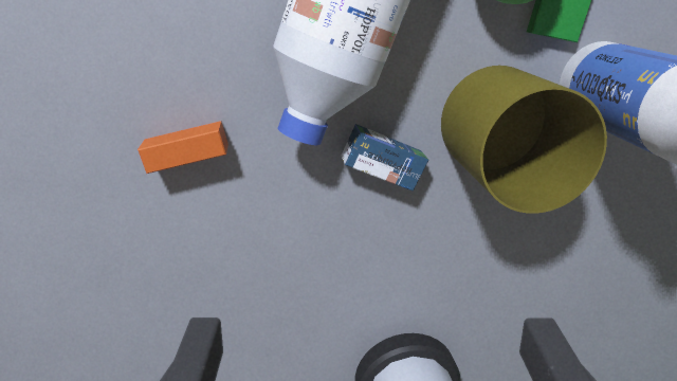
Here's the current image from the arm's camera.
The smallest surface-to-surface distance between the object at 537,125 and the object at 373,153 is 1.8 cm.
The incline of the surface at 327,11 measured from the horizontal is 24°.
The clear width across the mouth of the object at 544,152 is 7.7 cm.
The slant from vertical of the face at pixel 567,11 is 90°.
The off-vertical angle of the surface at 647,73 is 0°.
